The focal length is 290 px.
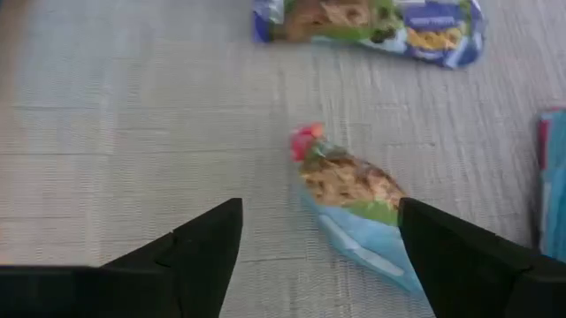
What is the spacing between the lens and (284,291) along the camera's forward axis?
0.13 metres

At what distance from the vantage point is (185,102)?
0.505 feet

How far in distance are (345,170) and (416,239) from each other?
0.144ft

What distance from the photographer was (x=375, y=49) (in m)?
0.17

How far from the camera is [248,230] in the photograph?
0.453 feet

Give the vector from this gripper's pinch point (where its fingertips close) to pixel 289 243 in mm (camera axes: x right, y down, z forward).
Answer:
(-8, 21, 29)

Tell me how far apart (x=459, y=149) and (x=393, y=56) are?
0.07 metres

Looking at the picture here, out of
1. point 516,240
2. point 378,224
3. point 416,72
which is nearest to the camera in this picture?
point 378,224

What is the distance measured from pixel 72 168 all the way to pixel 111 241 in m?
0.04

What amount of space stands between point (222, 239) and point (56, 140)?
11.7 cm

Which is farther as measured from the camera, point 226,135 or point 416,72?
point 416,72

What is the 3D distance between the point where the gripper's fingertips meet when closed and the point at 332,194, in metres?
0.02

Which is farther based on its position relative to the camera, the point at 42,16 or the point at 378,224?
the point at 42,16

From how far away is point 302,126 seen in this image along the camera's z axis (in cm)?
15.6

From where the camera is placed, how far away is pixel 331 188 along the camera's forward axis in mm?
122

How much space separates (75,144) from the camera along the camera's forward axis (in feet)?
0.47

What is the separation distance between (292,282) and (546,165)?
0.15 metres

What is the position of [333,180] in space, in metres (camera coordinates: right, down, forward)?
(0.021, 0.008, 0.122)

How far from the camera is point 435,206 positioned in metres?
0.15

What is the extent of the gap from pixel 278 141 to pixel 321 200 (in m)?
0.04

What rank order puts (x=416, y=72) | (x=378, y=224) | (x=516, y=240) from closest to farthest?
(x=378, y=224) → (x=516, y=240) → (x=416, y=72)

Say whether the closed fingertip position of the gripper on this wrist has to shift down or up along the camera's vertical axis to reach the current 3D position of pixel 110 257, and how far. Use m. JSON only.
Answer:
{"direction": "down", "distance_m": 0.025}

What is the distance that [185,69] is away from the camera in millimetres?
159

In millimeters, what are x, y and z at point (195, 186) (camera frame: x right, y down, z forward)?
(-44, 13, 142)

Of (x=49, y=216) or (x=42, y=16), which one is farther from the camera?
(x=42, y=16)

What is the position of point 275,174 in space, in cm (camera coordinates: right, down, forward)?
(-0.5, 0.7, 14.7)

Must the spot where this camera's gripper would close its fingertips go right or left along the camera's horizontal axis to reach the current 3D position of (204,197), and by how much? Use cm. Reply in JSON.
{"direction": "left", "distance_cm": 5.0}
